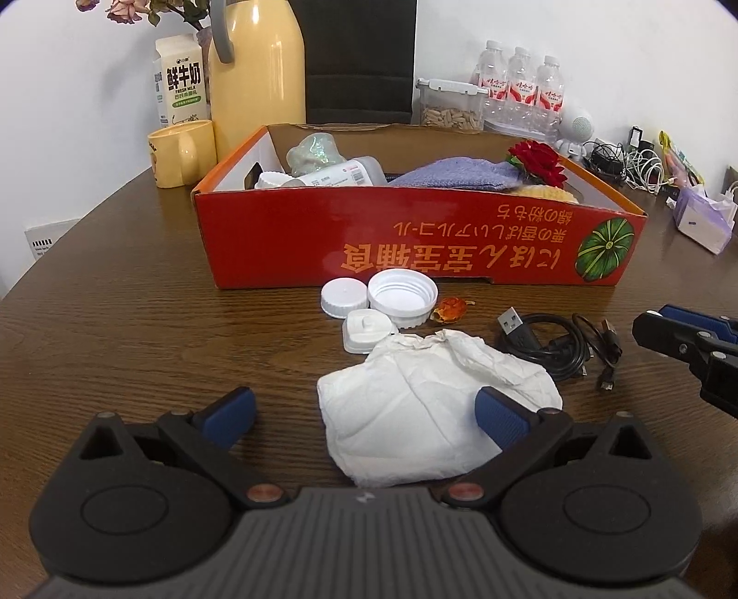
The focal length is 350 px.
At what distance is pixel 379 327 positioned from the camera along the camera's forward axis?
0.186 meters

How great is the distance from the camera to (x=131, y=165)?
2.119 feet

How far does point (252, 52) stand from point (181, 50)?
18.2 cm

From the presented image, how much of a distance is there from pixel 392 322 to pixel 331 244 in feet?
0.192

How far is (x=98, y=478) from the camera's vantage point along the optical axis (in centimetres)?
4.9

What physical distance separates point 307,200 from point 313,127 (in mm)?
229

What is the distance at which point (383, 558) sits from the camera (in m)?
0.043

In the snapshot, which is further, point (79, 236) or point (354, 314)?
point (79, 236)

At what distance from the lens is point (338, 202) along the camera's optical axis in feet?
0.604

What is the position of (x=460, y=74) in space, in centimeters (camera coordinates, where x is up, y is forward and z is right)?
(46.2, 55.1, 18.5)

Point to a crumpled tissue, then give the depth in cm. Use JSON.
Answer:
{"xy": [428, 414], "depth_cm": 14.1}

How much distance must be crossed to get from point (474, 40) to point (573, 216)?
1.823ft

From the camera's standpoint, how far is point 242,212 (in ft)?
0.600

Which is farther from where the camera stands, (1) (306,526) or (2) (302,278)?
(2) (302,278)

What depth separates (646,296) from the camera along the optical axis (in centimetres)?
23.9

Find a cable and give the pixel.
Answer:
[553,346]

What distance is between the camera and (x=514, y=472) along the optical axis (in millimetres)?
65

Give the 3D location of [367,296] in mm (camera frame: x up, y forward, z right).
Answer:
(7, 204, 0)

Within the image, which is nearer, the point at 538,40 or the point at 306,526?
the point at 306,526

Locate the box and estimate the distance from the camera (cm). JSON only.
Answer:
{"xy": [415, 243], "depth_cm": 20.7}
